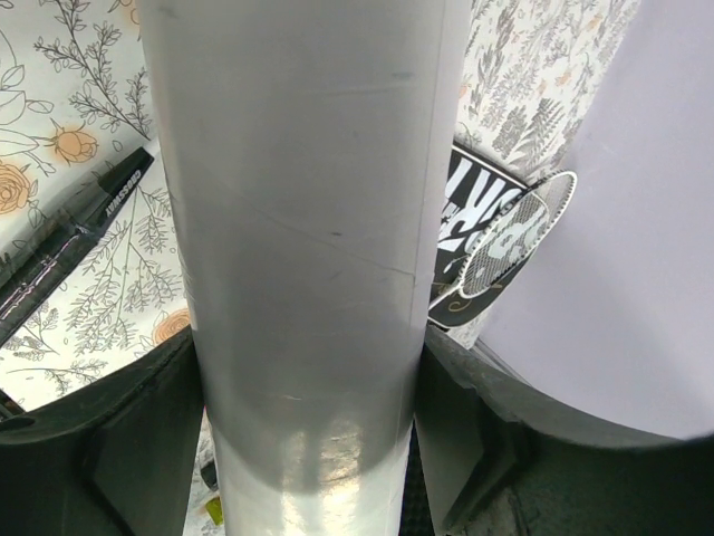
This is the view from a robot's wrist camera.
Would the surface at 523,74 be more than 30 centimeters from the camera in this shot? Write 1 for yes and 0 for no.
1
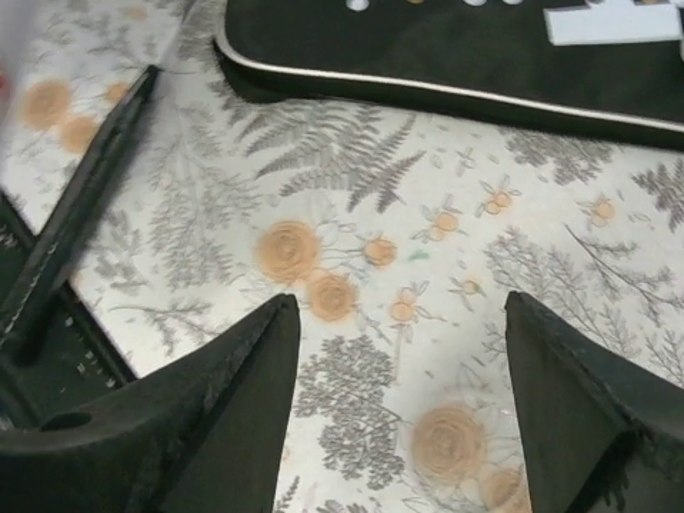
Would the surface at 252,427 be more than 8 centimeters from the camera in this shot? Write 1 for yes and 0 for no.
1
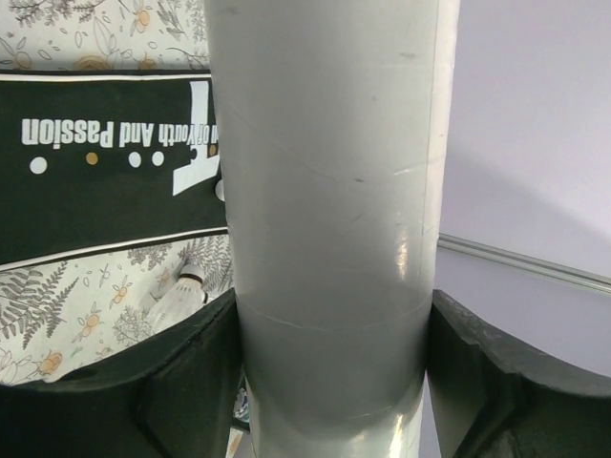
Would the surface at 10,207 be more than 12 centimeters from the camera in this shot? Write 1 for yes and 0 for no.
1
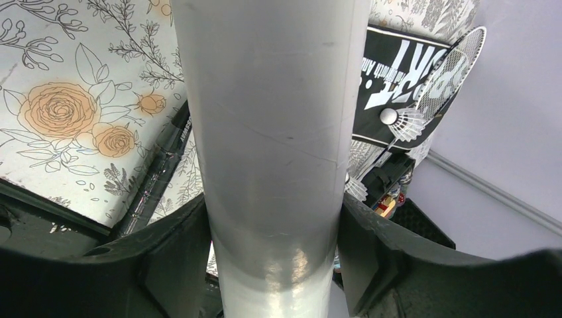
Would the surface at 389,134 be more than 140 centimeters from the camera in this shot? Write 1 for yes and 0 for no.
0
